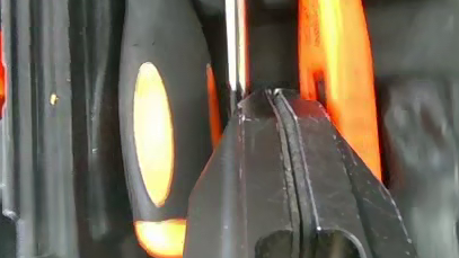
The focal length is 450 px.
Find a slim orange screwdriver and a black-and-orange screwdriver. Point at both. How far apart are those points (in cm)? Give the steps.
Slim orange screwdriver: at (335, 55), depth ≈ 9.3 cm
Black-and-orange screwdriver: at (167, 126), depth ≈ 10.0 cm
Offset in the image plane ≈ 3.9 cm
Depth offset = 10.0 - 9.3 = 0.7 cm
Distance = √(offset in the image plane² + depth offset²) = √(3.9² + 0.7²) = 4.0 cm
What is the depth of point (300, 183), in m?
0.065
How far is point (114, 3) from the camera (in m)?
0.114
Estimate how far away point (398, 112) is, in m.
0.094
